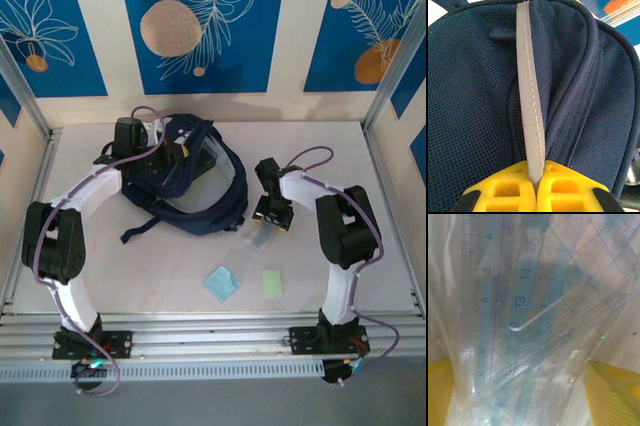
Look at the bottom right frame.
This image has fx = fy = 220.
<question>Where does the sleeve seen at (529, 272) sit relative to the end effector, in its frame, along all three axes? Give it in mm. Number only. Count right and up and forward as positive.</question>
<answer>(3, 46, 1)</answer>
